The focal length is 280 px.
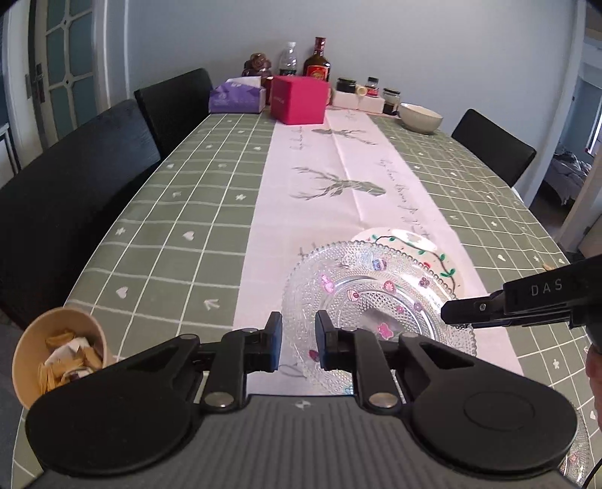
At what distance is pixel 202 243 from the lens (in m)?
0.313

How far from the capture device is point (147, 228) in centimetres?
32.4

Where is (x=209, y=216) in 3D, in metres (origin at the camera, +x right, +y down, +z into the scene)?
(-0.121, -0.045, 0.352)

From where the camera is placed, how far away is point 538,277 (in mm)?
111

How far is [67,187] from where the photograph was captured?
26.9 centimetres

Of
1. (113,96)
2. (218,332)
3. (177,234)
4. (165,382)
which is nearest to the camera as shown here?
(165,382)

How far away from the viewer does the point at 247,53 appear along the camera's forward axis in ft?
2.710

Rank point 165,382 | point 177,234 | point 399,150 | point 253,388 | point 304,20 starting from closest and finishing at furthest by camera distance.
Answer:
point 165,382, point 253,388, point 177,234, point 399,150, point 304,20

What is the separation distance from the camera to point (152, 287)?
0.843ft

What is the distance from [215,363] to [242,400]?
0.020 m

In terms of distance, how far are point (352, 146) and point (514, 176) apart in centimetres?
46.1

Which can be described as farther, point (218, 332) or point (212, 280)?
point (212, 280)

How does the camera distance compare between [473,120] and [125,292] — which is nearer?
[125,292]

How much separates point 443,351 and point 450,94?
4.043 feet

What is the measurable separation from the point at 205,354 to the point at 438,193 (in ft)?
1.683

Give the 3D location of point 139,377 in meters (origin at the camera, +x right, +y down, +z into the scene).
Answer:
(-0.045, 0.035, 0.062)

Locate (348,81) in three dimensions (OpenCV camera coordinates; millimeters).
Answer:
(165, -604, 863)

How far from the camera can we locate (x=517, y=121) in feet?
3.163

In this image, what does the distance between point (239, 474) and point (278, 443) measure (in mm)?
11

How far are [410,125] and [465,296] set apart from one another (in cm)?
69.6

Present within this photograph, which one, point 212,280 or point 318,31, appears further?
point 318,31

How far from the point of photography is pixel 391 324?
0.581ft

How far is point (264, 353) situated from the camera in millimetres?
97
